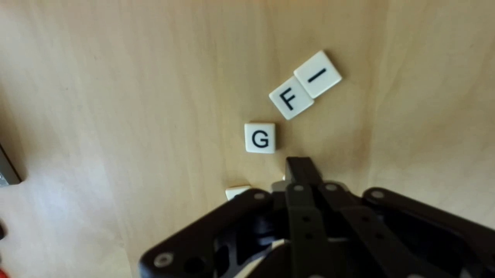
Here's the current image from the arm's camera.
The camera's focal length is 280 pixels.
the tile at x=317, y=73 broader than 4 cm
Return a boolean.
false
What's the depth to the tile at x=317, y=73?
In camera coordinates, the tile at x=317, y=73 has a depth of 14.8 cm.
